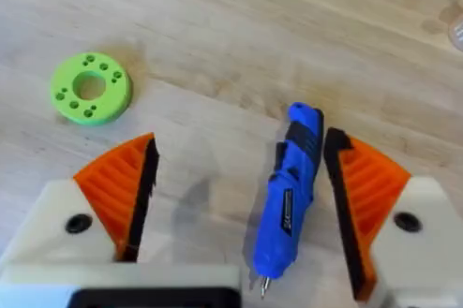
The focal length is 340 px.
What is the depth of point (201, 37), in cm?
45.3
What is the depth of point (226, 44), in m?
0.455
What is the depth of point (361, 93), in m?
0.460
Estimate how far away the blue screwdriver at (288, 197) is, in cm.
37.6
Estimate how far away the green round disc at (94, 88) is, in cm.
38.2
